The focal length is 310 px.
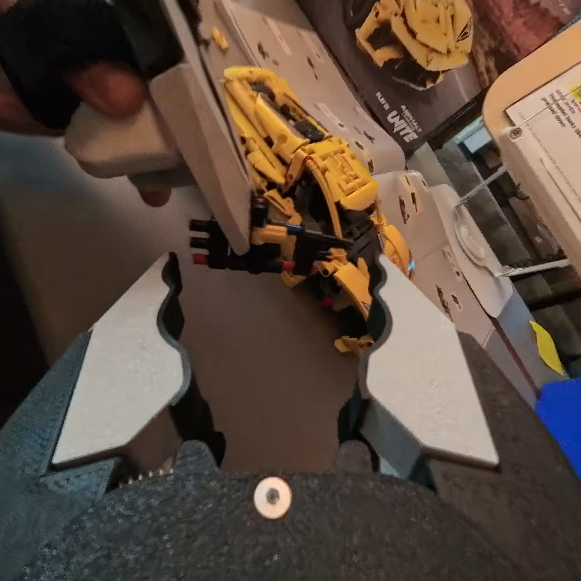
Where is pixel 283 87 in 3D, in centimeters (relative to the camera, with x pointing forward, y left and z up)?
(27.4, 0.8, 18.4)

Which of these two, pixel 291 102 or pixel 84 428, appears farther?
pixel 291 102

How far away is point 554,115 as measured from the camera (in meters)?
0.365

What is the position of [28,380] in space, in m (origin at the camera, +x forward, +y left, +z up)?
(0.125, 0.110, -0.037)

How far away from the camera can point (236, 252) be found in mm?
123

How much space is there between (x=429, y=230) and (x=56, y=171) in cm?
41.2

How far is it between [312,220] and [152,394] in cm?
20.1

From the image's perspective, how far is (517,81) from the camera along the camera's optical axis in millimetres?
377

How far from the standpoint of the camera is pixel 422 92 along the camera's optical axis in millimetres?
453

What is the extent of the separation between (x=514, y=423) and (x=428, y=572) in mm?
38

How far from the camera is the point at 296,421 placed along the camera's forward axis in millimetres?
212

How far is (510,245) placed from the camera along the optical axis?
3.110 m

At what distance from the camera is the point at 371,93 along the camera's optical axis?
0.489 metres

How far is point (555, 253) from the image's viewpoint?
316.6 centimetres

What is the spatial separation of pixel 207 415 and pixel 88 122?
0.152 m
